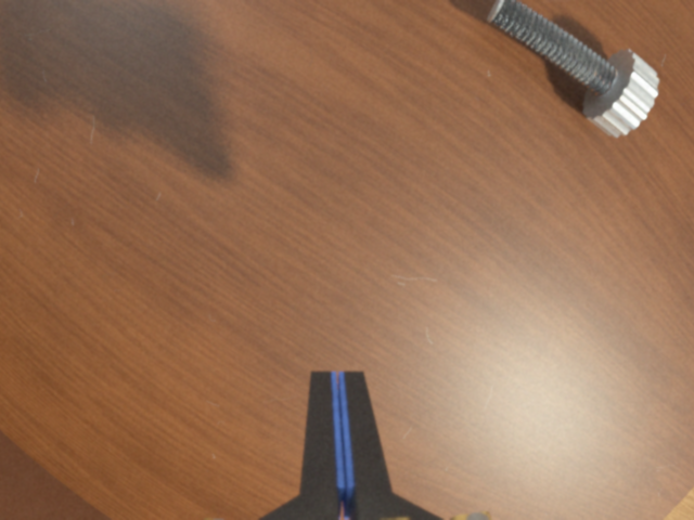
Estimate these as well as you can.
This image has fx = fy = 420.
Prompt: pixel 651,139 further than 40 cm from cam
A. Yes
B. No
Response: B. No

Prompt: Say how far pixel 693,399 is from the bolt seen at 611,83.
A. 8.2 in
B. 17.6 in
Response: A. 8.2 in

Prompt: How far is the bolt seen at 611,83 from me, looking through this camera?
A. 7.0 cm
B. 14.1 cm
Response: B. 14.1 cm

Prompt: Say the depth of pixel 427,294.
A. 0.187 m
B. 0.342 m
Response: A. 0.187 m

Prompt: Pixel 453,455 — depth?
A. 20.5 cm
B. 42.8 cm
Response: A. 20.5 cm

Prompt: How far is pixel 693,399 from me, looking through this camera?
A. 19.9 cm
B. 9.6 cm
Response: A. 19.9 cm

